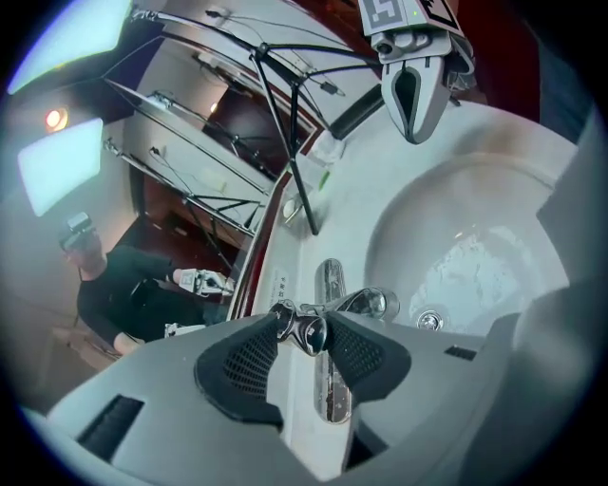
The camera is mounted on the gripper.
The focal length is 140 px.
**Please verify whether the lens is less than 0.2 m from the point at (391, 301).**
Yes.

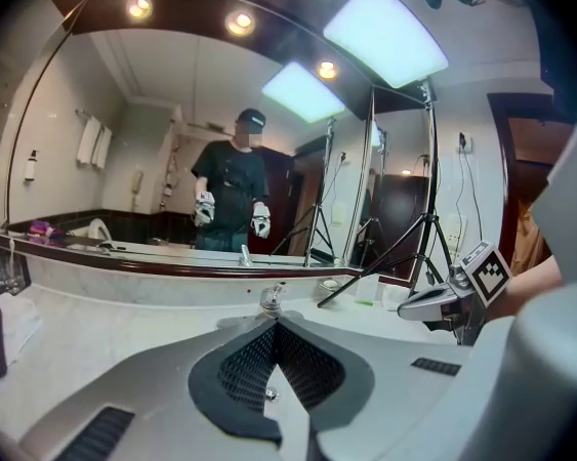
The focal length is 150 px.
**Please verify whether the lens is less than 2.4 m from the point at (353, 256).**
Yes.

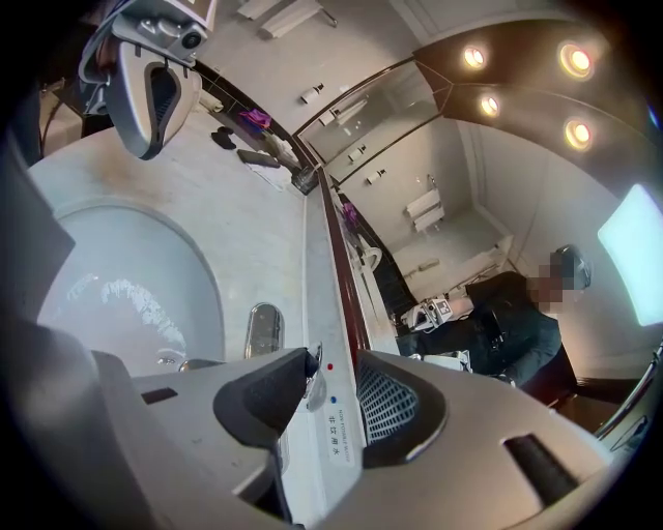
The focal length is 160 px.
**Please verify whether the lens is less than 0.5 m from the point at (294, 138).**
No.

